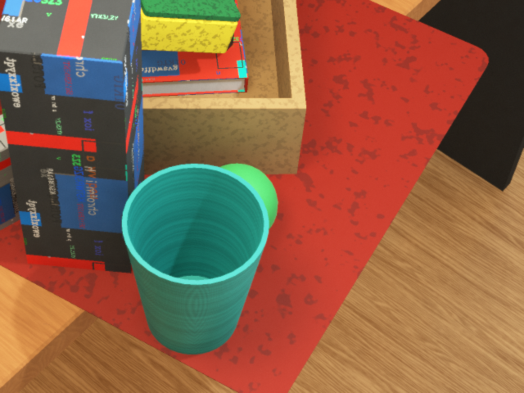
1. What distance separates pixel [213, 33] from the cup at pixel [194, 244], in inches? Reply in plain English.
Straight-line distance, pixel [213, 33] to the cup at pixel [194, 244]: 6.3 inches.
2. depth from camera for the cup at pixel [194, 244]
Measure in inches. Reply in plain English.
In camera coordinates, the cup at pixel [194, 244] has a depth of 31.9 inches.
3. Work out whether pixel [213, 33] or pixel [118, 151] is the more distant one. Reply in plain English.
From the camera's viewpoint, the farther of pixel [213, 33] and pixel [118, 151] is pixel [213, 33].
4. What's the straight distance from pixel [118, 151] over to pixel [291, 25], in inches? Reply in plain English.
Between pixel [118, 151] and pixel [291, 25], the distance is 8.3 inches.
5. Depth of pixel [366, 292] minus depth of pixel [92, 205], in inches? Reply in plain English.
Measured from the camera, pixel [366, 292] sits behind pixel [92, 205] by 32.9 inches.
